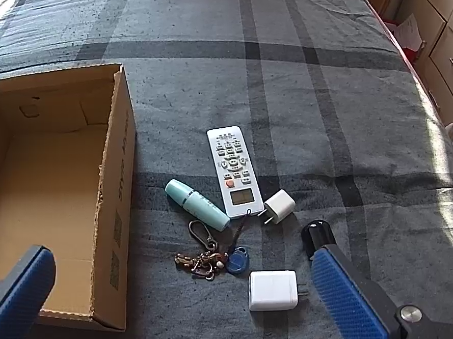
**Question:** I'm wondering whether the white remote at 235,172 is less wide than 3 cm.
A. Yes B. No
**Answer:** B.

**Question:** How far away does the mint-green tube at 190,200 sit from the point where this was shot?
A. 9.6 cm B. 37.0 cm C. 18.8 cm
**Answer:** B.

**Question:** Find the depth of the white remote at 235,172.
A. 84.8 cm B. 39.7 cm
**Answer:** B.

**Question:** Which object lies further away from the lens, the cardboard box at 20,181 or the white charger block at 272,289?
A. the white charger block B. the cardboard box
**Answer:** B.

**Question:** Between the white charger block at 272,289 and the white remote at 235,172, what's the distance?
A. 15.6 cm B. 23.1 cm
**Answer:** A.

